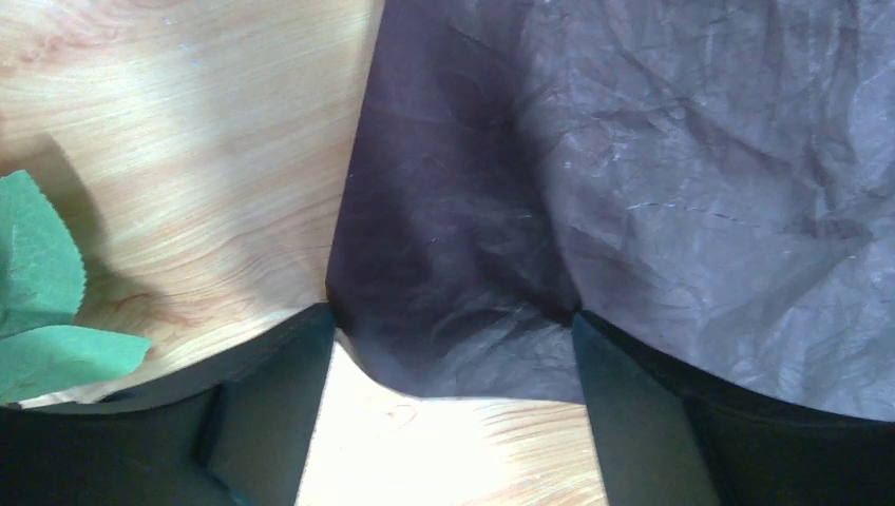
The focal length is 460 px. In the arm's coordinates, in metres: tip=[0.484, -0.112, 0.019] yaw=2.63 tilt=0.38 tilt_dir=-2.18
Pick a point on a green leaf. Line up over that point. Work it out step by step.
Green leaf: pixel (57, 357)
Where the gripper would land: (453, 314)
Offset right in the image ≈ -0.115 m
Offset up in the image ≈ 0.000 m
Image right, in the arm's axes = (cos(yaw), sin(yaw)) = (cos(2.63), sin(2.63)) = (-0.872, 0.490)
Image up, in the arm's axes = (-sin(yaw), cos(yaw)) = (-0.490, -0.872)
Move = offset right * image right + offset up * image up = -0.115 * (-0.872, 0.490) + 0.000 * (-0.490, -0.872) = (0.100, -0.056) m
New position = tip + move = (0.484, -0.112) + (0.100, -0.056) = (0.584, -0.168) m
Distance to move = sqrt(0.100^2 + (-0.056)^2) = 0.115 m
Lined up to begin with (within 0.02 m)? 0.115 >= 0.02, so no
